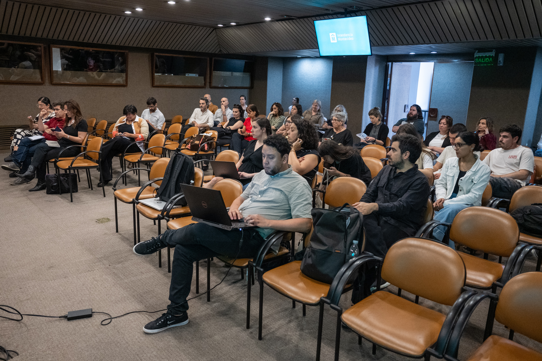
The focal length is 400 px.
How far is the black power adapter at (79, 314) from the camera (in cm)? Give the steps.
Edge pixels: (67, 316), (92, 312)
Actual size ≈ 18.8 cm
Size in pixels = √((92 − 67)² + (316 − 312)²) = 25 px
Depth = focal length × actual size ÷ size in pixels = 400 × 18.8 ÷ 25 = 300.8 cm
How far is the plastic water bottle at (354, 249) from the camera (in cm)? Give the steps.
Edge pixels: (354, 239), (350, 259)
Actual size ≈ 12.2 cm
Size in pixels = √((354 − 350)² + (259 − 239)²) = 20 px
Depth = focal length × actual size ÷ size in pixels = 400 × 12.2 ÷ 20 = 244.0 cm
